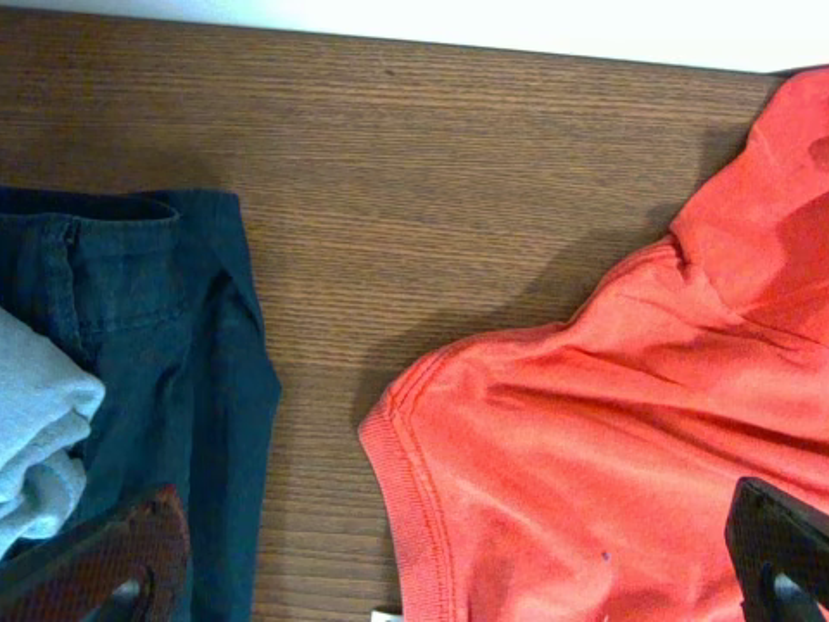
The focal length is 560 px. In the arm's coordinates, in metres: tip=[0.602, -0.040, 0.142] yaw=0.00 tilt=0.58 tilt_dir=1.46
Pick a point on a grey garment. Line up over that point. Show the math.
Grey garment: at (4, 399)
Going straight down, the gripper lands at: (434, 433)
Error right in the image ≈ -0.123 m
Error up in the image ≈ 0.015 m
Image right, in the arm's axes = (cos(yaw), sin(yaw)) = (cos(0.00), sin(0.00)) = (1.000, 0.000)
Image up, in the arm's axes = (-sin(yaw), cos(yaw)) = (0.000, 1.000)
Move = error right * image right + error up * image up = -0.123 * (1.000, 0.000) + 0.015 * (0.000, 1.000) = (-0.123, 0.015) m
Goal = tip + move = (0.602, -0.040) + (-0.123, 0.015) = (0.479, -0.025) m
Length of the move = sqrt((-0.123)^2 + 0.015^2) = 0.124 m
Lined up before moving (within 0.02 m)? 0.124 >= 0.02, so no
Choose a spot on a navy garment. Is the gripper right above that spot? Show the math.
Navy garment: at (120, 270)
Going straight down, the gripper lands at: (434, 433)
Error right in the image ≈ -0.108 m
Error up in the image ≈ 0.058 m
Image right, in the arm's axes = (cos(yaw), sin(yaw)) = (cos(0.00), sin(0.00)) = (1.000, 0.000)
Image up, in the arm's axes = (-sin(yaw), cos(yaw)) = (0.000, 1.000)
Move = error right * image right + error up * image up = -0.108 * (1.000, 0.000) + 0.058 * (0.000, 1.000) = (-0.108, 0.058) m
Goal = tip + move = (0.602, -0.040) + (-0.108, 0.058) = (0.494, 0.018) m
Length of the move = sqrt((-0.108)^2 + 0.058^2) = 0.123 m
Lined up (within 0.02 m)? 0.123 >= 0.02, so no
